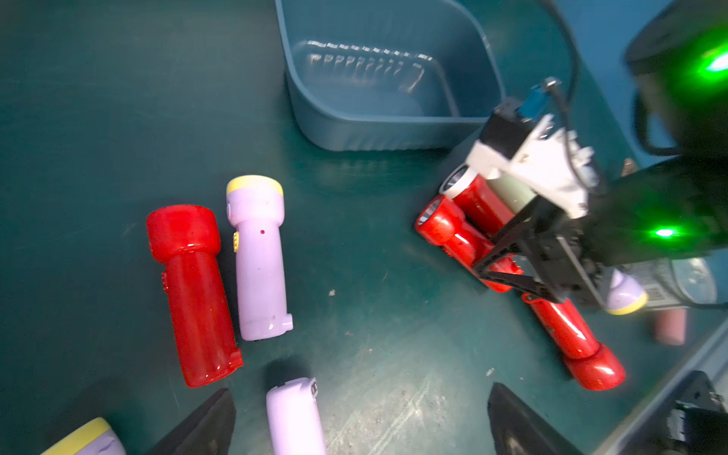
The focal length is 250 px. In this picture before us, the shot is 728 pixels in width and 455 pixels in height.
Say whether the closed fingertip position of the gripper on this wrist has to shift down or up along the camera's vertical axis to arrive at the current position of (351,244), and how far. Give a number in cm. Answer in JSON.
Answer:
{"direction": "up", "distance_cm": 4.3}

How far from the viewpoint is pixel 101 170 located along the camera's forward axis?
20.6 cm

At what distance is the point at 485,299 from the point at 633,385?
240 millimetres

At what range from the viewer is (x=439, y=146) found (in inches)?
11.87

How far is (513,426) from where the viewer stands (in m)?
0.08

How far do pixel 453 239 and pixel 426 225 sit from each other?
0.03 m

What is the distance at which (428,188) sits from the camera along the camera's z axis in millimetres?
301

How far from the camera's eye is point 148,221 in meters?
0.18

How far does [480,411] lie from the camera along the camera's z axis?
25.3 cm

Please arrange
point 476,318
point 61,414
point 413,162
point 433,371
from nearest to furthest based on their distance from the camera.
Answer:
1. point 61,414
2. point 433,371
3. point 476,318
4. point 413,162

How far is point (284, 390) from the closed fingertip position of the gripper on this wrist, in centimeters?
11.4

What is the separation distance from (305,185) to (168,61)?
0.17 meters

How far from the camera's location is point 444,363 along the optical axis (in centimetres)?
25.5

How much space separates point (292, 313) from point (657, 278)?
1.435 ft

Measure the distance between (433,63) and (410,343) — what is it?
341mm

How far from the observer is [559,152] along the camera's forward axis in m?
0.17

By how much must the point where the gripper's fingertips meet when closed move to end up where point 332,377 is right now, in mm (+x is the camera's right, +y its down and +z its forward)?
(-25, 63, 126)

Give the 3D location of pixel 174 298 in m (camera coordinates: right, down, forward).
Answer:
(-0.126, 0.039, 0.172)

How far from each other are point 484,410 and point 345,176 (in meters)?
0.26

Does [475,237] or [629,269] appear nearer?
[475,237]

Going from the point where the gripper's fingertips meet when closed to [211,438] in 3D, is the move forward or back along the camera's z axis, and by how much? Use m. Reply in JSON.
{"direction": "back", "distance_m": 0.018}

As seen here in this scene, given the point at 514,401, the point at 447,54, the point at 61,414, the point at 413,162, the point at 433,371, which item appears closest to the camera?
the point at 514,401

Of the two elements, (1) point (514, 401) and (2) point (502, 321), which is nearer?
(1) point (514, 401)

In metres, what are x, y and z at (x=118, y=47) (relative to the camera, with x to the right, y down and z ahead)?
(-0.223, -0.164, 0.234)

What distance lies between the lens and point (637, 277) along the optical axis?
33.4 centimetres

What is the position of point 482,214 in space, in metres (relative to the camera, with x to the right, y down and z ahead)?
(0.136, -0.024, 0.284)

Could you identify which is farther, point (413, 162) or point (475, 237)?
point (413, 162)
